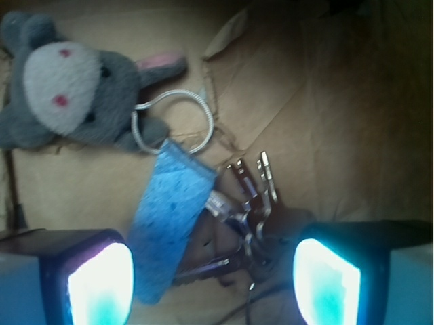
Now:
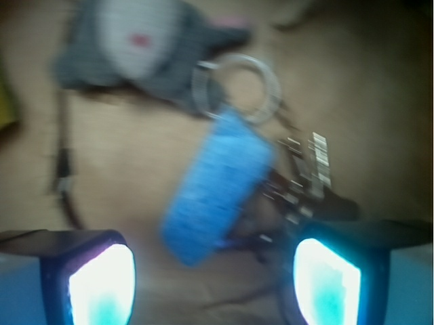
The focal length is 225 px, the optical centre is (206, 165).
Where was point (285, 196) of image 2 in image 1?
[240, 216]
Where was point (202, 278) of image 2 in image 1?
[174, 310]
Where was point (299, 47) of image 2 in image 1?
[230, 73]
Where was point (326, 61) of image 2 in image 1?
[258, 83]
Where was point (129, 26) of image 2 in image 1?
[47, 89]
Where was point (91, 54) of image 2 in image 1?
[20, 116]
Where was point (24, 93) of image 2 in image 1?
out of view
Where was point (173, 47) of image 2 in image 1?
[98, 98]
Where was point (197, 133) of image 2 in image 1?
[145, 170]
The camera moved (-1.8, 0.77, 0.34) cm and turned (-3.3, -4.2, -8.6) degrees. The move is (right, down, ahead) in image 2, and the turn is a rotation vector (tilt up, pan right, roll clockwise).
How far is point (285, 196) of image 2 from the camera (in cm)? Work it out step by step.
Same point in image 1: (240, 216)
Lens distortion: small
Without the rotation = (240, 216) rotated by (3.3, 4.2, 8.6) degrees = (249, 209)
Parallax in x = 249 − 285 = -36 px
Pixels from centre = 249 − 206 = 43 px
Depth = (focal length × move right − pixels from centre × move ahead) ÷ parallax = (225 × (-1.8) − 43 × 0.34) ÷ (-36) = (-405 − 14.62) ÷ (-36) = -419.62 ÷ (-36) = 11.7 cm
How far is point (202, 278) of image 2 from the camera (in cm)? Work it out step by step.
Same point in image 1: (174, 310)
Lens distortion: too large to triangulate
Estimated depth ≈ 12.2 cm
